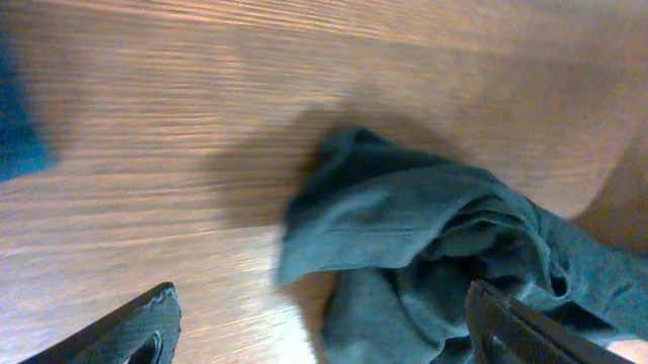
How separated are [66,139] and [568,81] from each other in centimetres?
34.9

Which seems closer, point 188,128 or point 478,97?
point 188,128

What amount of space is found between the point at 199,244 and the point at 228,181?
0.036 meters

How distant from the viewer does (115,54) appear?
141mm

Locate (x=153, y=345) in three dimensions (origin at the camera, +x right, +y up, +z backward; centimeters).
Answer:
(-4.3, -4.1, -8.2)

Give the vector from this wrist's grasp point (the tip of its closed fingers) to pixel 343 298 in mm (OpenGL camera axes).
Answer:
(12, -33, -93)

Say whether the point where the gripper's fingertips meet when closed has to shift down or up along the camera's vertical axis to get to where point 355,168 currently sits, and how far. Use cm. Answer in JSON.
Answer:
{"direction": "up", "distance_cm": 4.1}

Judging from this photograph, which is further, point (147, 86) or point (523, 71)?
point (523, 71)

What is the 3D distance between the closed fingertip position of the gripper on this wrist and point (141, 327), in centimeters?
4.6

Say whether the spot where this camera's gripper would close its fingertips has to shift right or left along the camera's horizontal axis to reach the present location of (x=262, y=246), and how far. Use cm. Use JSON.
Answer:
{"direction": "left", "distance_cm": 3.4}

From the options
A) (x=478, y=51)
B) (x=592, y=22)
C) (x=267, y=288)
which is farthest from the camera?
(x=592, y=22)

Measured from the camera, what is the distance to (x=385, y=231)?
163 mm

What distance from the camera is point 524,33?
243 mm

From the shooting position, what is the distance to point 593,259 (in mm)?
264

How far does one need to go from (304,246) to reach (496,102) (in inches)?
7.25

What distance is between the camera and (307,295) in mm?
204

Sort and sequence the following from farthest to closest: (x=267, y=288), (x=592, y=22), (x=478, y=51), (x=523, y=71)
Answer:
(x=592, y=22), (x=523, y=71), (x=478, y=51), (x=267, y=288)

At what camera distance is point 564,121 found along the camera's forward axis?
28.1cm

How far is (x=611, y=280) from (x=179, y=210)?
0.336 meters

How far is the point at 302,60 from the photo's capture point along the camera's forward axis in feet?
0.578

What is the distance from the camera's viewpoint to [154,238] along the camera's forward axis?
160 millimetres

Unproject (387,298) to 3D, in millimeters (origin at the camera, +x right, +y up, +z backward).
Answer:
(35, -66, -185)

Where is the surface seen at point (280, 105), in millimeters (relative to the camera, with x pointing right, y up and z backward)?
(-24, 41, -176)

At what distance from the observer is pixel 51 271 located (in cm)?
14.5

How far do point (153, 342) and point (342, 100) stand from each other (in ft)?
0.490

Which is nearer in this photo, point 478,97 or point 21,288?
point 21,288

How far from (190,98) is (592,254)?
1.041ft
